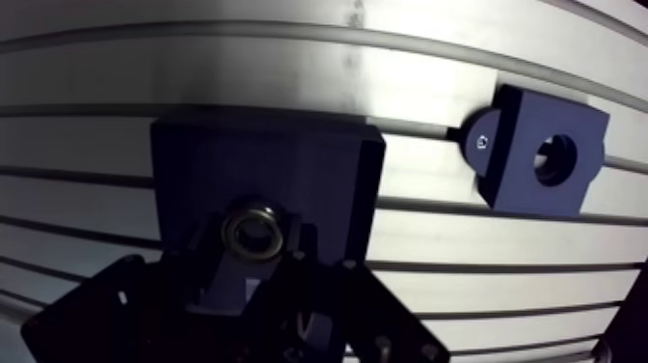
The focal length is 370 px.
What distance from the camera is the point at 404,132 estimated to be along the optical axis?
22.0cm

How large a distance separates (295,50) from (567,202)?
19.7 centimetres

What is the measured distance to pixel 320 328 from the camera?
0.276 meters

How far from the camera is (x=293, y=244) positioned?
159 mm

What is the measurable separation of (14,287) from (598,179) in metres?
0.547

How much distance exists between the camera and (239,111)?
0.209 meters

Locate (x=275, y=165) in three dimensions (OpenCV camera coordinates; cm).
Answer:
(-2.6, -1.5, 21.6)

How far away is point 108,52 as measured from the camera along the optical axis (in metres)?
0.189

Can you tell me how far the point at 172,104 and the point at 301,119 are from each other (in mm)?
81

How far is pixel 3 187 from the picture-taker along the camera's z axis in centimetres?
22.9

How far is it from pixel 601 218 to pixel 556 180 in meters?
0.103

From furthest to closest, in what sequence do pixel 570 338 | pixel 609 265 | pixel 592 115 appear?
1. pixel 570 338
2. pixel 609 265
3. pixel 592 115

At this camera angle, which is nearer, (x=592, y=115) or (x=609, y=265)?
(x=592, y=115)

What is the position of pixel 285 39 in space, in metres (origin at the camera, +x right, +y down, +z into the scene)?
(-0.019, -0.084, 0.191)

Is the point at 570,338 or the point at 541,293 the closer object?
the point at 541,293

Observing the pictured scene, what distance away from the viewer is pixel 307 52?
19.4cm

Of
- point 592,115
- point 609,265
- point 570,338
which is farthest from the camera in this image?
point 570,338

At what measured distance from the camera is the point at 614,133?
0.687ft

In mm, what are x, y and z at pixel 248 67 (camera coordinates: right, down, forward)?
(-40, -70, 197)

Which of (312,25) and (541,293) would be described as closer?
(312,25)

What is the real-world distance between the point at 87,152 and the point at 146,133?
52mm

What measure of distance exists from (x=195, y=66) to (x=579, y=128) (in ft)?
0.767

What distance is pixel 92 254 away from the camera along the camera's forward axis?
25.5 centimetres
